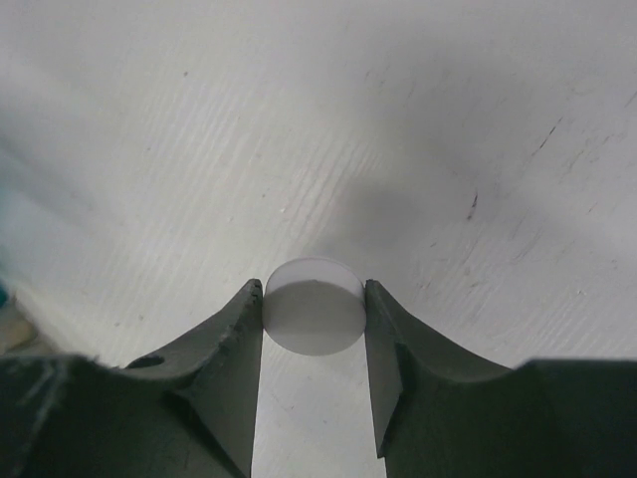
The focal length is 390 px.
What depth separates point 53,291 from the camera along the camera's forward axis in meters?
0.225

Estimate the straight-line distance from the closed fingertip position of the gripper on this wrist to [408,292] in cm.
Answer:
5.6

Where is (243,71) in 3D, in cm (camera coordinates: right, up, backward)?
(-3.6, 8.0, -18.2)

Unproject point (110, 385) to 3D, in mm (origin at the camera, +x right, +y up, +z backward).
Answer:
(-22, -15, -41)

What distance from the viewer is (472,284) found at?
178mm

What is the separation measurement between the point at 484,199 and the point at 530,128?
3.5 centimetres

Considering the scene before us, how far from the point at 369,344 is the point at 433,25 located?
0.134 metres

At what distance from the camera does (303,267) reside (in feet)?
0.447

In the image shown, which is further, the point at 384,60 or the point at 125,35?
the point at 125,35

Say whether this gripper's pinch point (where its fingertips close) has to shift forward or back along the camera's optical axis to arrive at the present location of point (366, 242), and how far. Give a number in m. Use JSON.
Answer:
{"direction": "forward", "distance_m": 0.035}

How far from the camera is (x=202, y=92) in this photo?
187 mm

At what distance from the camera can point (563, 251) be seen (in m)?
0.168

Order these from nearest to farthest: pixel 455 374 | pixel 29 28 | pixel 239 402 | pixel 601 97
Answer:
pixel 455 374 → pixel 239 402 → pixel 601 97 → pixel 29 28

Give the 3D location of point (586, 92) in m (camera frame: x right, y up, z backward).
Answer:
(0.109, 0.061, -0.156)

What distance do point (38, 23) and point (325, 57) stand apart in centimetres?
15.2

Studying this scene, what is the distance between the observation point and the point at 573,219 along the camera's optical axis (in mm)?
165

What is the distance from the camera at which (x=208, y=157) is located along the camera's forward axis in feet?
0.632

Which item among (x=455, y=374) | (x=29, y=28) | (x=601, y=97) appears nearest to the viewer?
(x=455, y=374)

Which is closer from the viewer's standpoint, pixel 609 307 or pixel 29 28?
pixel 609 307

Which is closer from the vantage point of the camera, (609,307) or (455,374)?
(455,374)

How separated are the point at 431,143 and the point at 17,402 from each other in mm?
168

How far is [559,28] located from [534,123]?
0.037 meters

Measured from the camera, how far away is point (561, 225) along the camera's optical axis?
6.56 inches

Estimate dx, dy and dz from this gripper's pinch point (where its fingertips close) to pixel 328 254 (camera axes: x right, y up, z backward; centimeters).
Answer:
(0.6, 1.1, -4.0)

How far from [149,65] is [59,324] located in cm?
15.9

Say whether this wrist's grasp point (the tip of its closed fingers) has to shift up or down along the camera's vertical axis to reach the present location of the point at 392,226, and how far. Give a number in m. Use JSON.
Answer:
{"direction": "up", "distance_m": 0.025}

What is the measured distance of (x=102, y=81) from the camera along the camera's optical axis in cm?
19.6
